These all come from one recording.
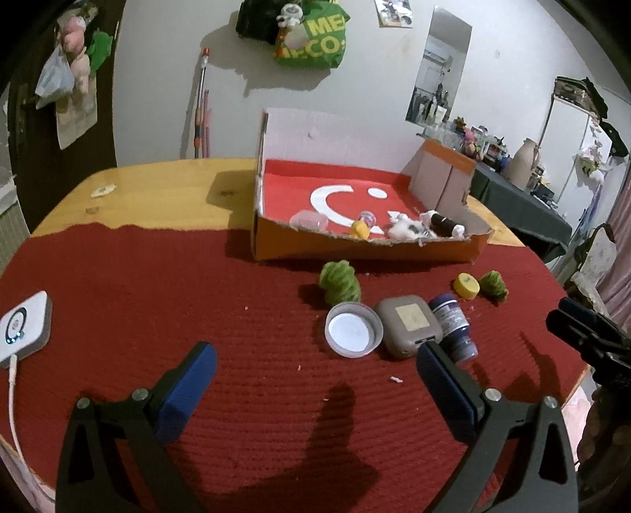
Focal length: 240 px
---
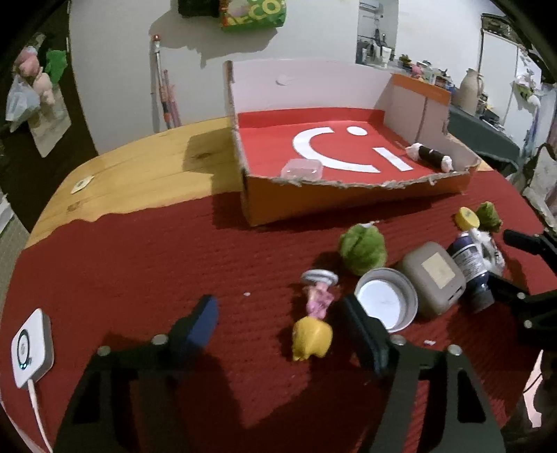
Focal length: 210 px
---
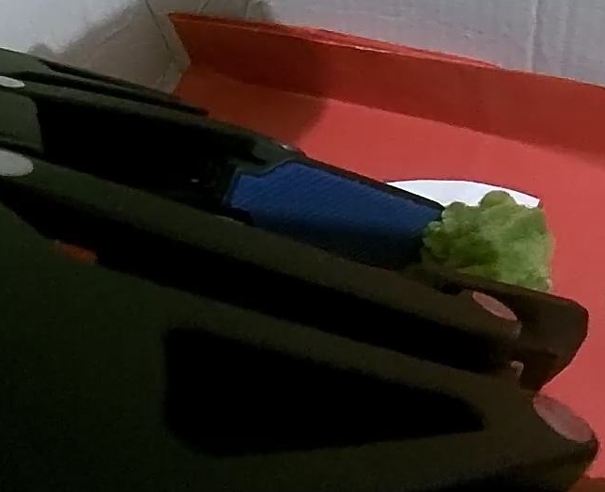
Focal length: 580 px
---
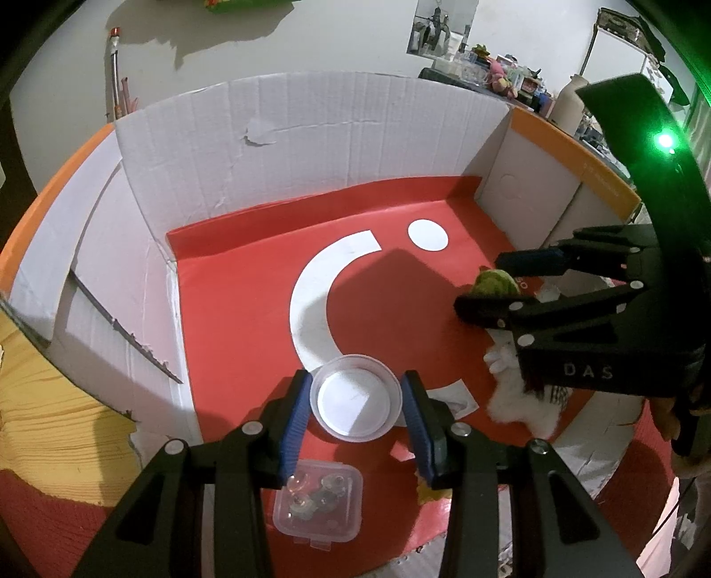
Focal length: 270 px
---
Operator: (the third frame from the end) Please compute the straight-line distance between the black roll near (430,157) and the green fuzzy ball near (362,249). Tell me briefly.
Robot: Roughly 8.2 inches.
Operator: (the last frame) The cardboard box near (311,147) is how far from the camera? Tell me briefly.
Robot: Estimated at 5.6 inches.
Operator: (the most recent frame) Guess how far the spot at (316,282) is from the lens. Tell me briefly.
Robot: Depth: 6.4 inches.
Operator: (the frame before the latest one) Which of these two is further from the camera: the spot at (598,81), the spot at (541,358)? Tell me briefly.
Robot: The spot at (598,81) sits farther back.
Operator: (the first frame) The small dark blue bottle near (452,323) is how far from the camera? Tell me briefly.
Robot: The small dark blue bottle near (452,323) sits about 6.4 inches away.
